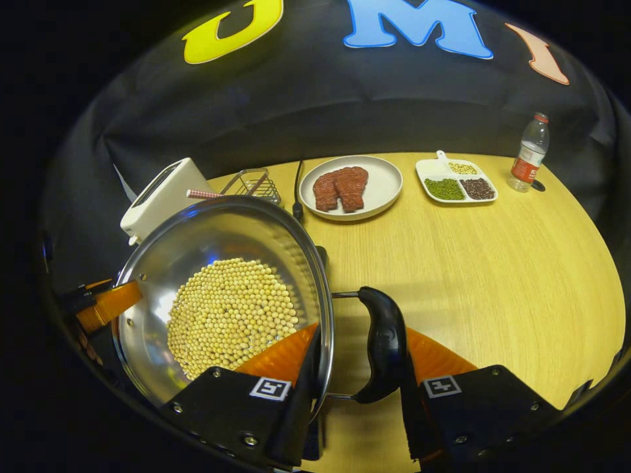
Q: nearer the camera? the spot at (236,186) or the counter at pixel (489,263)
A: the counter at pixel (489,263)
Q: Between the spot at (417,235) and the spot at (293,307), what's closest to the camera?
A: the spot at (293,307)
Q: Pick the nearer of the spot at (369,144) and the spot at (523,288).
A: the spot at (523,288)
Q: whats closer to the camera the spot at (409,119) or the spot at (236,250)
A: the spot at (236,250)
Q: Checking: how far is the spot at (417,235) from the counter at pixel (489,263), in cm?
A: about 13.0 cm
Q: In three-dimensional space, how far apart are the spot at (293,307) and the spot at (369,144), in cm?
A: about 50.4 cm
